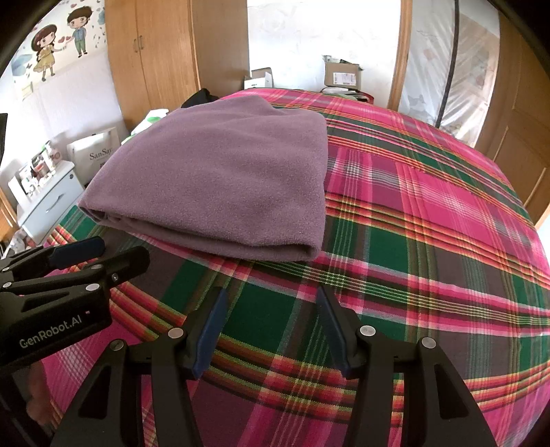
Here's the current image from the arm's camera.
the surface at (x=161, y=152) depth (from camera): 15.6 centimeters.
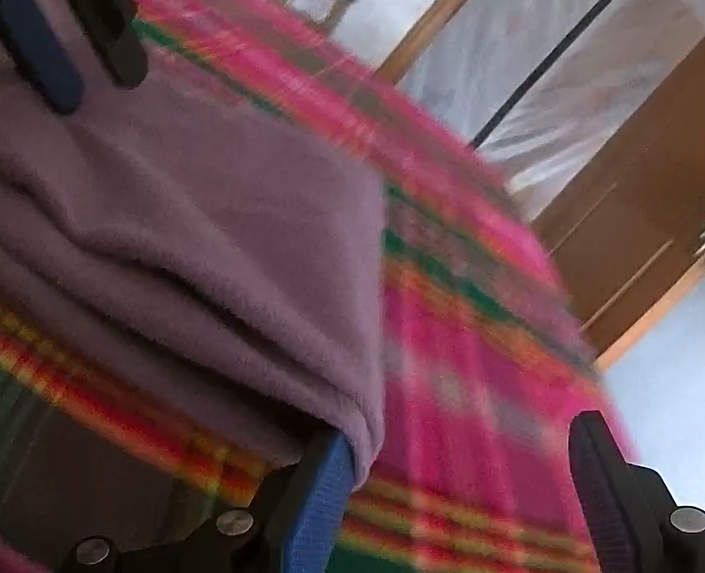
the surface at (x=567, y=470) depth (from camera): 20.8 centimeters.
